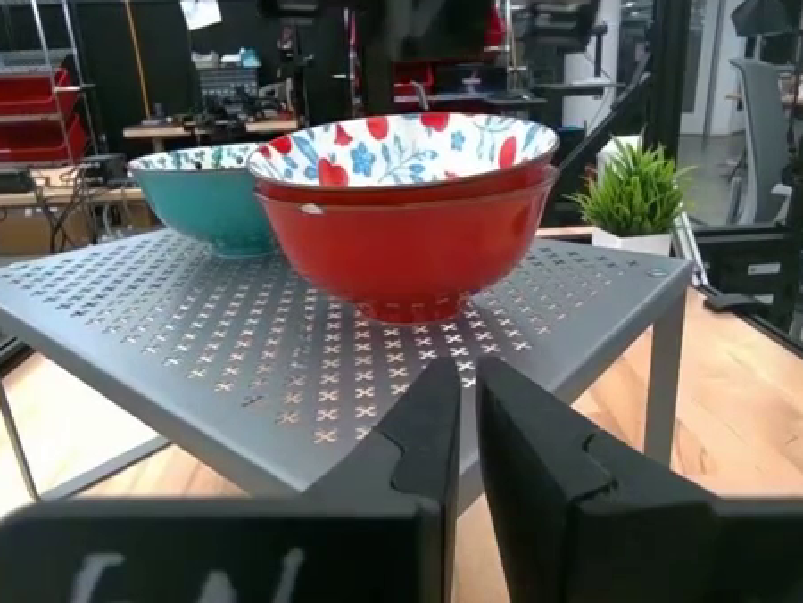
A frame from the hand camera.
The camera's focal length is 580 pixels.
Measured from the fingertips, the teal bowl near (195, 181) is 22.2 centimetres away.
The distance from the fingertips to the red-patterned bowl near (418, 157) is 18.4 centimetres.
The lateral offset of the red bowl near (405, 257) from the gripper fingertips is 1.4 centimetres to the left.
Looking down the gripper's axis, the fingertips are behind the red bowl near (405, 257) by 8.2 centimetres.
